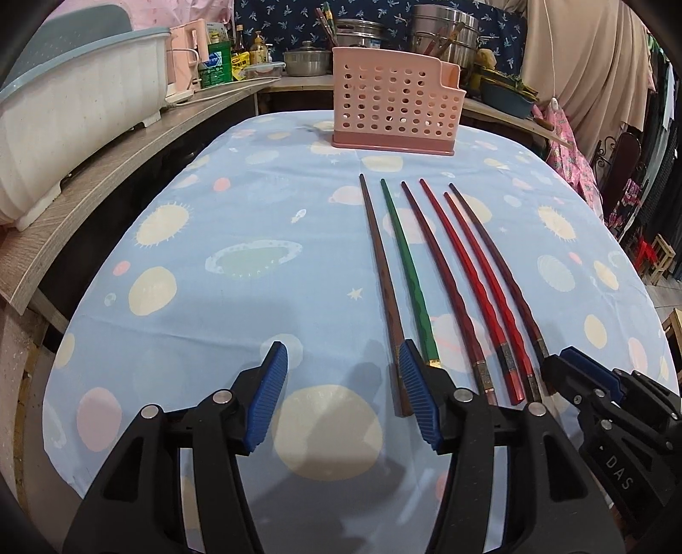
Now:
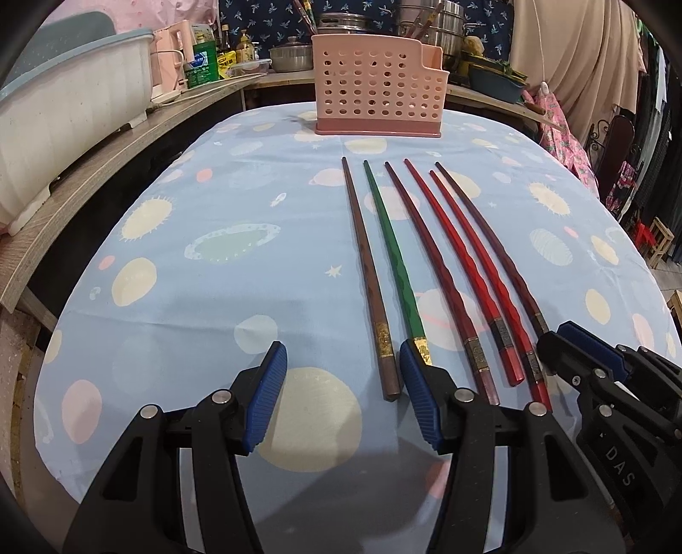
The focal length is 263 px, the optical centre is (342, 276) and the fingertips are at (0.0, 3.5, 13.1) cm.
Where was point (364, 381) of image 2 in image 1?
[383, 399]
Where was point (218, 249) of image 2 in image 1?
[240, 264]
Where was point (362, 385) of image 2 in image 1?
[382, 403]
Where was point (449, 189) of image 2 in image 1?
[462, 213]
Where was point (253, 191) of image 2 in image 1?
[272, 206]
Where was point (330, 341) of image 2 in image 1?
[354, 362]
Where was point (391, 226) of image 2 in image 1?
[408, 250]
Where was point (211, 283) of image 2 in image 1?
[234, 299]
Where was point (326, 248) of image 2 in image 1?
[346, 271]
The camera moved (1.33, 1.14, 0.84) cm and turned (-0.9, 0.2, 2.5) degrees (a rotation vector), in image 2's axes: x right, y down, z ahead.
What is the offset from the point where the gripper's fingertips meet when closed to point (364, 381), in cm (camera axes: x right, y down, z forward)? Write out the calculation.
Same point in image 1: (383, 399)
Lens distortion: too large to triangulate
Depth by eye ~ 11.7 cm
Right of the camera ~ 1.0 cm
Down from the camera ~ 5.0 cm
From the fingertips = (right, down, depth) - fingertips = (1.0, 5.0, 11.7) - (0.0, 3.5, 13.1) = (1.0, 1.5, -1.4) cm
Between the fingers? maybe
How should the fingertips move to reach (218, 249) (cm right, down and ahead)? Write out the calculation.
Same point in image 1: (240, 264)
Lens distortion: too large to triangulate
Depth by eye ~ 17.4 cm
Right of the camera ~ -8.9 cm
Down from the camera ~ -1.9 cm
From the fingertips = (right, down, depth) - fingertips = (-8.9, -1.9, 17.4) - (0.0, 3.5, 13.1) = (-8.9, -5.4, 4.3) cm
Between the fingers? no
